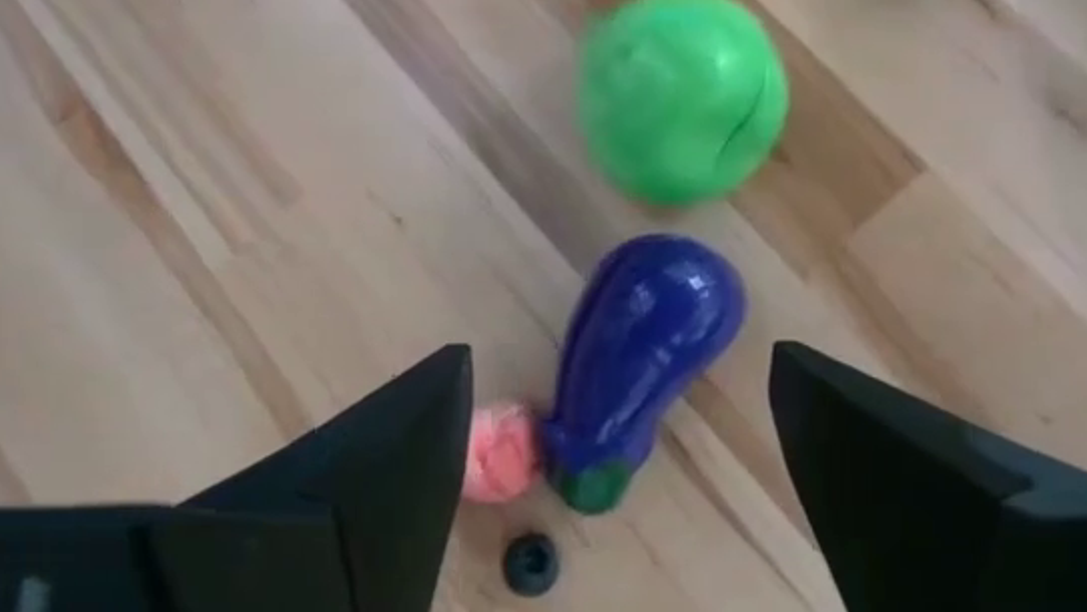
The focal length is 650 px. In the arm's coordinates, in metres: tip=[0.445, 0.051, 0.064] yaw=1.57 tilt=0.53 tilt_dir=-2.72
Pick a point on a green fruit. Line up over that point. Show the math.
Green fruit: at (682, 85)
Where the gripper would land: (656, 363)
Offset right in the picture ≈ 0.008 m
Offset up in the picture ≈ 0.060 m
Picture right, in the arm's axes = (cos(yaw), sin(yaw)) = (cos(1.57), sin(1.57)) = (0.001, 1.000)
Picture up, in the arm's axes = (-sin(yaw), cos(yaw)) = (-1.000, 0.001)
Move = offset right * picture right + offset up * picture up = 0.008 * (0.001, 1.000) + 0.060 * (-1.000, 0.001) = (-0.060, 0.008) m
Target = tip + move = (0.445, 0.051) + (-0.060, 0.008) = (0.385, 0.059) m
Distance to move = sqrt((-0.060)^2 + 0.008^2) = 0.061 m
Already lined up (within 0.02 m)? 0.061 >= 0.02, so no
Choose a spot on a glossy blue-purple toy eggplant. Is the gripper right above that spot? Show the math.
Glossy blue-purple toy eggplant: at (656, 324)
Where the gripper would land: (656, 363)
Offset right in the picture ≈ 0.000 m
Offset up in the picture ≈ 0.009 m
Picture right, in the arm's axes = (cos(yaw), sin(yaw)) = (cos(1.57), sin(1.57)) = (0.001, 1.000)
Picture up, in the arm's axes = (-sin(yaw), cos(yaw)) = (-1.000, 0.001)
Move = offset right * picture right + offset up * picture up = 0.000 * (0.001, 1.000) + 0.009 * (-1.000, 0.001) = (-0.009, 0.000) m
Target = tip + move = (0.445, 0.051) + (-0.009, 0.000) = (0.436, 0.051) m
Distance to move = sqrt((-0.009)^2 + 0.000^2) = 0.009 m
Lined up (within 0.02 m)? 0.009 < 0.02, so yes
